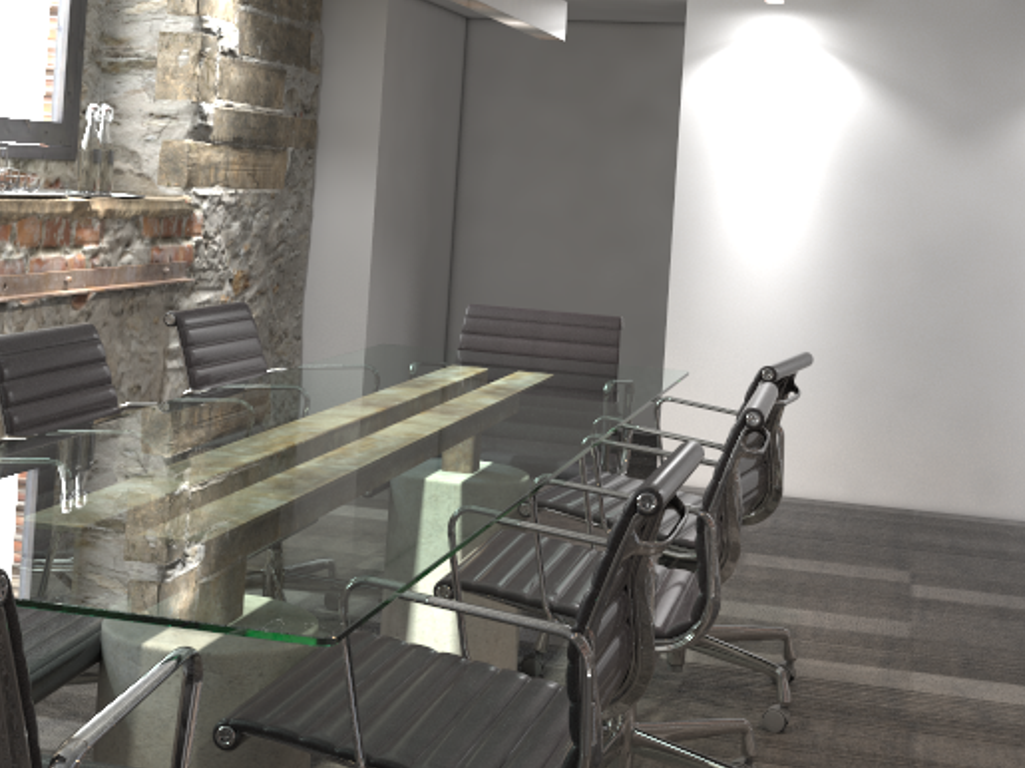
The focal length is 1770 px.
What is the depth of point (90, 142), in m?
5.704
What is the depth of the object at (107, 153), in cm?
583.2
